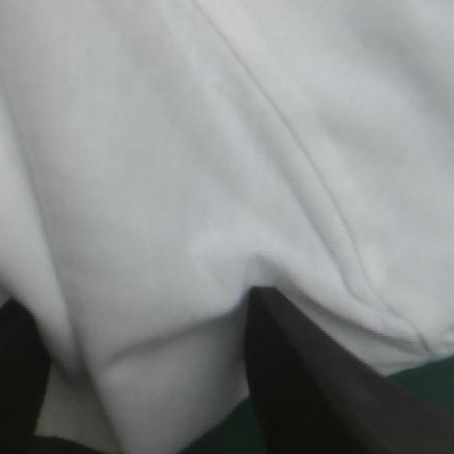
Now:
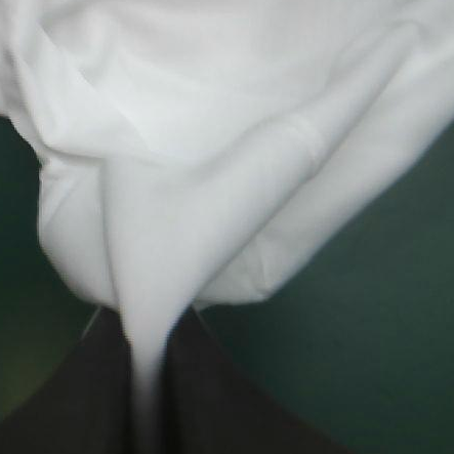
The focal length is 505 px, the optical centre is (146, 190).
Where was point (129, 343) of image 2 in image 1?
on the gripper
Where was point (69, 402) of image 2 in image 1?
on the gripper
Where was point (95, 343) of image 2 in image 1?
on the gripper
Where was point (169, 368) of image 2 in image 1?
on the gripper
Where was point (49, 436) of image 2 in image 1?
on the gripper
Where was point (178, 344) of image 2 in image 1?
on the gripper
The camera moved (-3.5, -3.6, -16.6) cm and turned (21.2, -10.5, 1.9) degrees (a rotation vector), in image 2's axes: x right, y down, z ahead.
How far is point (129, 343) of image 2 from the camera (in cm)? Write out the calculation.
Same point in image 1: it moves with the camera, so can't triangulate
Depth ≈ 9.2 cm
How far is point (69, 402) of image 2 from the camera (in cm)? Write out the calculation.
Same point in image 1: it moves with the camera, so can't triangulate
Depth ≈ 7.2 cm
